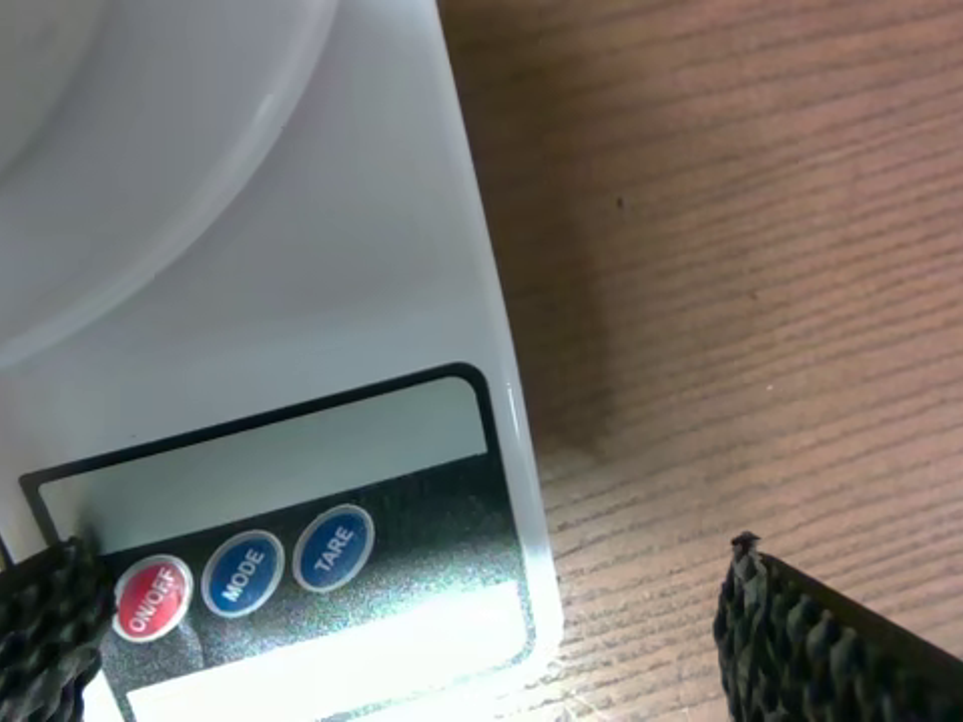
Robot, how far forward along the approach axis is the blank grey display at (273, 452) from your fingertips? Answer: 10 millimetres
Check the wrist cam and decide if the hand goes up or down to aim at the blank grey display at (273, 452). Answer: up
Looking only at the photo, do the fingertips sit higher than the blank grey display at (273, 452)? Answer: no
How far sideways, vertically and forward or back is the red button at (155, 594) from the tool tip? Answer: 39 millimetres to the left, then 3 millimetres down, then 2 millimetres forward
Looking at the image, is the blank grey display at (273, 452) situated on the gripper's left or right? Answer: left
